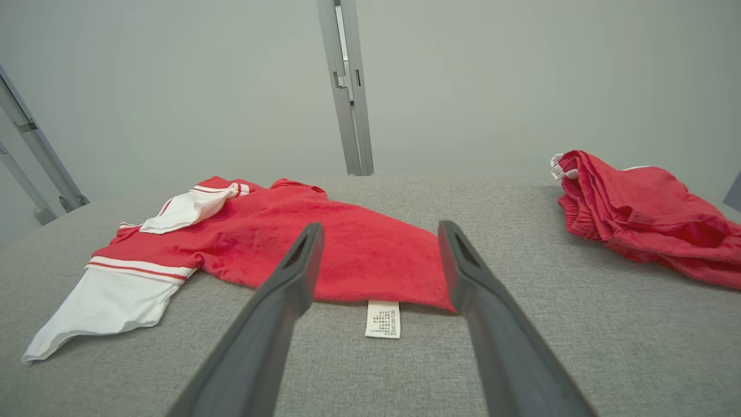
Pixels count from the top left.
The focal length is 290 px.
1. Before the grasp: does the label fit within a 0.5 in grip aperture?
A: Yes B: No
B: No
2. How far is the shirt from me, looking through this camera?
A: 4.8 in B: 10.4 in
B: 10.4 in
3. Estimate depth: the label.
A: 8.7 in B: 14.6 in
A: 8.7 in
